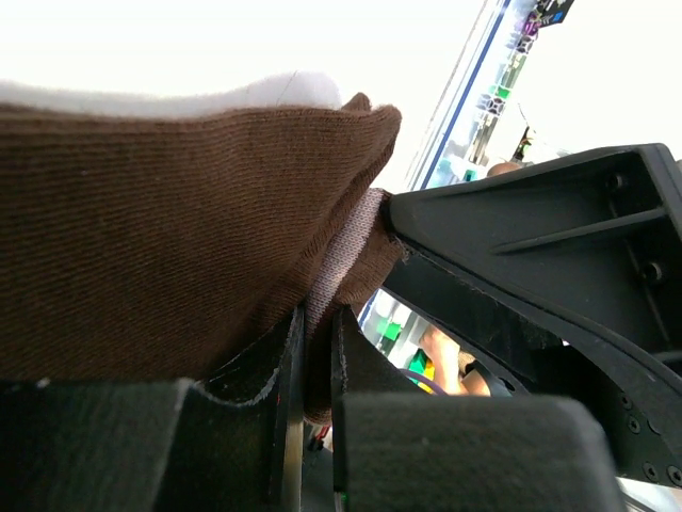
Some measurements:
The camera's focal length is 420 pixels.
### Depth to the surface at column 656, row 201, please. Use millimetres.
Approximately 122 millimetres

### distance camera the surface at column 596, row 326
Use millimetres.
Approximately 114 millimetres

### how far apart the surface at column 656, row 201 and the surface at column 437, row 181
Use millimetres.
Approximately 377 millimetres

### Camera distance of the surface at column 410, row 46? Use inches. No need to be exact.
Approximately 6 inches

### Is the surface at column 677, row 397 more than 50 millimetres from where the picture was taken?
Yes

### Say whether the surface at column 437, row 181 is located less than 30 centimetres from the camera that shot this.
No

